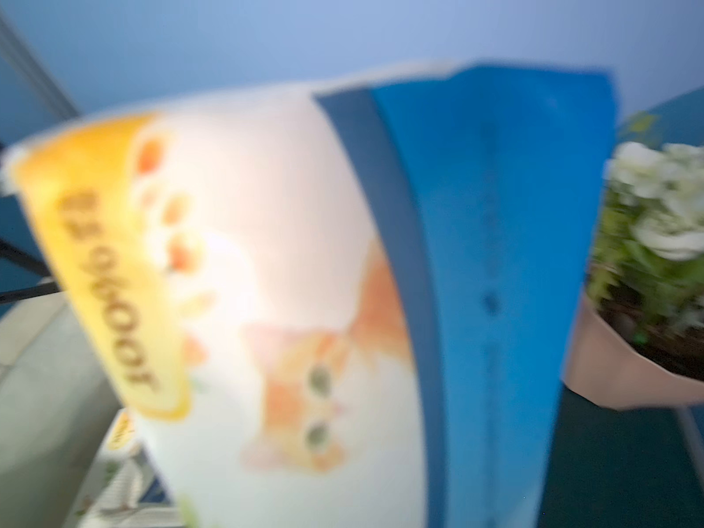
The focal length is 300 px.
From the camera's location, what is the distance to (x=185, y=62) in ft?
1.691

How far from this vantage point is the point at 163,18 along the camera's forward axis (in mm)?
473

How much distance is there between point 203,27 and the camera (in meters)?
0.474

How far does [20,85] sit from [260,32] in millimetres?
516

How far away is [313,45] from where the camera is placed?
1.540 ft

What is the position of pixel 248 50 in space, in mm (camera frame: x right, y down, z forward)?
(-174, -334, 489)

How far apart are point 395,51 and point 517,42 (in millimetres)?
176

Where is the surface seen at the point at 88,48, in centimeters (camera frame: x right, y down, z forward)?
(-47.1, -36.0, 51.7)

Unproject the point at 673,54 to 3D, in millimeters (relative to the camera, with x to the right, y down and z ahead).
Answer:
(446, -271, 407)

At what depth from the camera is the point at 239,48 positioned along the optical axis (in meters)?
0.488

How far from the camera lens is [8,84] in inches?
22.27

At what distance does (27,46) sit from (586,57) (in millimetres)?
939

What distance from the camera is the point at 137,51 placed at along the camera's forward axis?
512 mm

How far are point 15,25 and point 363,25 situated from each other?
61.0cm

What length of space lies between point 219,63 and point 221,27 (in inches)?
2.07

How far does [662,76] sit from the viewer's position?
42.7 centimetres

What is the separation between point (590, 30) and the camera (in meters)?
0.403
